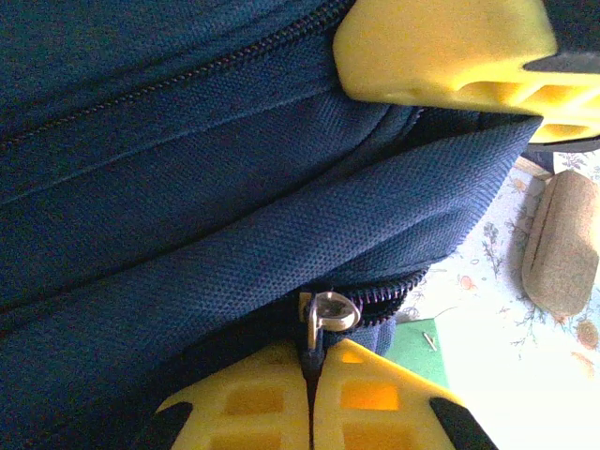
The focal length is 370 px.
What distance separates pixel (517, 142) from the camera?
0.071 m
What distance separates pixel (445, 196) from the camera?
0.067 m
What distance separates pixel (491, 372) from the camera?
0.311 m
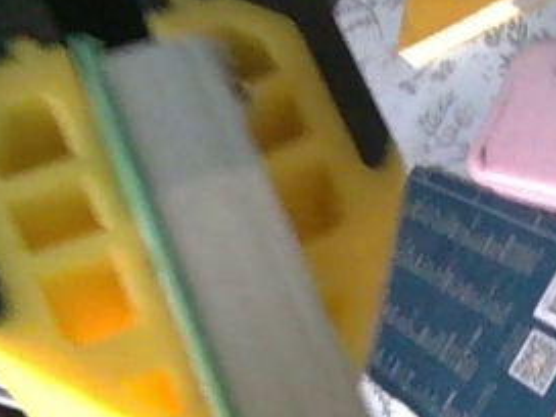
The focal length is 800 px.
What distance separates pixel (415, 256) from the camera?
0.477 m
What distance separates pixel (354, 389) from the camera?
0.080 m
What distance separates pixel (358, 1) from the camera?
0.678 m
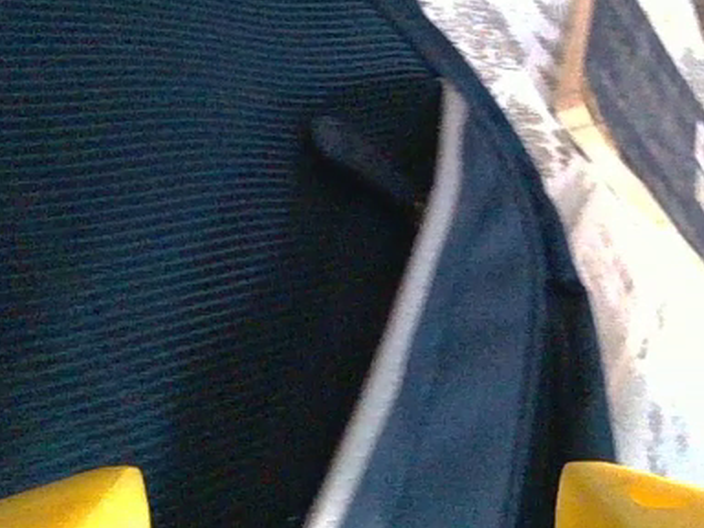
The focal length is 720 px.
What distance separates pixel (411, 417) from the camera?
0.140 m
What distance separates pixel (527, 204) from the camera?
0.198 m
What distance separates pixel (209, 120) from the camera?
0.136 m
